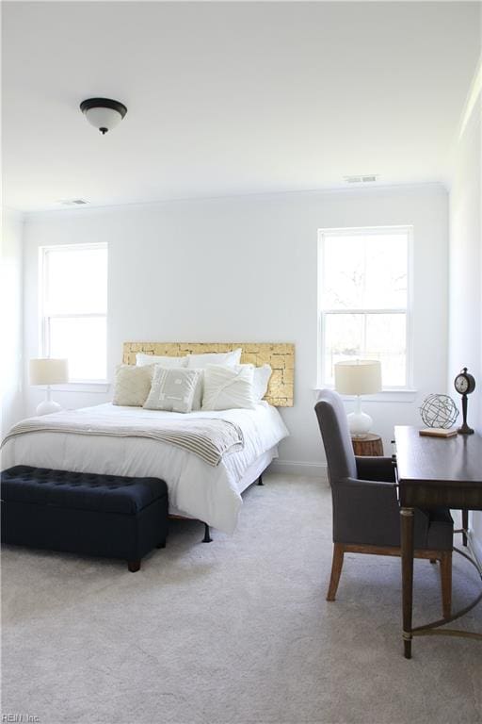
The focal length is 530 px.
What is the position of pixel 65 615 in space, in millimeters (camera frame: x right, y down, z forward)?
(-817, 1176, 2473)

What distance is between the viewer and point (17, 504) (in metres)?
3.13

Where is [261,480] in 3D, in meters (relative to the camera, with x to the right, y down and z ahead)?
(0.18, 1.07, 4.82)

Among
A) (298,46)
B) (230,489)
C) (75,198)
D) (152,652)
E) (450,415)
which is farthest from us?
(75,198)

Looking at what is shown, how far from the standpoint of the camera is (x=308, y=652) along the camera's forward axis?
215cm

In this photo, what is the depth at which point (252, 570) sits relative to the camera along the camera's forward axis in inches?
117

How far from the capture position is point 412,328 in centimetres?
498

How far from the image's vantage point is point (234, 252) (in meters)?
5.42

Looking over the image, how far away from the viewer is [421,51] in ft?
8.80

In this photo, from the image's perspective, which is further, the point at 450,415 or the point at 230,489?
the point at 450,415

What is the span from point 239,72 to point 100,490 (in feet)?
7.96

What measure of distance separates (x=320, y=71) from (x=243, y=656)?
2.88m

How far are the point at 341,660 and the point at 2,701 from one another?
1.26m

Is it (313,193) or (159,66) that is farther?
(313,193)

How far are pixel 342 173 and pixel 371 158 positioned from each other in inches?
16.1

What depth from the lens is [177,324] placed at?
5645 millimetres

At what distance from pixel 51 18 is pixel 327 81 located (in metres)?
1.46

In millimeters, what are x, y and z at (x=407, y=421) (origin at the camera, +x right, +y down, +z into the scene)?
(1550, 558, 4957)

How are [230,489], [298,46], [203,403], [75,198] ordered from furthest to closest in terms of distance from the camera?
[75,198] > [203,403] > [230,489] > [298,46]

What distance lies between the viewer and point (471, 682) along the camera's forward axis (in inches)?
77.2

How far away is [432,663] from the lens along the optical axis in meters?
2.08

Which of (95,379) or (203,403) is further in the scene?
(95,379)

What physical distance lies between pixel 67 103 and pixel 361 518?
9.63ft
